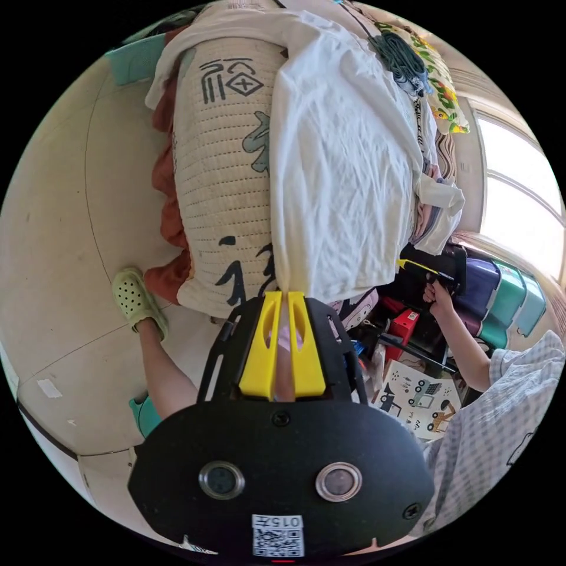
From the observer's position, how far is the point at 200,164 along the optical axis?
122 millimetres

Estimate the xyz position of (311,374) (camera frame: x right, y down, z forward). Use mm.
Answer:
(11, 37, 66)

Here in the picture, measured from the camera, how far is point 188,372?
597 mm

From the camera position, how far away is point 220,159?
120mm

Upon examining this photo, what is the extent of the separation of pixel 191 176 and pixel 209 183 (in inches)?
1.05

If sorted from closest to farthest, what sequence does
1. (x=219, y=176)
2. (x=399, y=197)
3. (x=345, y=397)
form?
(x=345, y=397)
(x=219, y=176)
(x=399, y=197)

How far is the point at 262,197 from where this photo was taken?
14.4 centimetres

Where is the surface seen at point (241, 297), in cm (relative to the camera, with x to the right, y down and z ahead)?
(-5.5, 1.0, 19.5)

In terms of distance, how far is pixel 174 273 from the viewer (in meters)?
0.28

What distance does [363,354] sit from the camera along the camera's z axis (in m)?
1.01

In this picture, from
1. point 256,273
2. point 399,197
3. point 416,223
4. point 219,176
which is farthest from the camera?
point 416,223

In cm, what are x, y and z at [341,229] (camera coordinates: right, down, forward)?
(7.2, -7.9, 20.6)

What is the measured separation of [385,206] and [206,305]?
369 millimetres

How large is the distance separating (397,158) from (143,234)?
2.451 feet

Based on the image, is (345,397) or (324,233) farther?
(324,233)

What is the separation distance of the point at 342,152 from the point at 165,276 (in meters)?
0.37

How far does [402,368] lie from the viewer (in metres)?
0.81

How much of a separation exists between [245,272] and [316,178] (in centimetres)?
12.9

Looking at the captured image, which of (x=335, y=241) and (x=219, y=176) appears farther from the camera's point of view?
(x=335, y=241)

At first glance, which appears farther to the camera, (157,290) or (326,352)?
(157,290)

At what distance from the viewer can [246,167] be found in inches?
5.07

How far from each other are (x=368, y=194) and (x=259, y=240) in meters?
0.19

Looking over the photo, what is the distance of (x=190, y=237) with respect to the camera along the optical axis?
0.576 ft
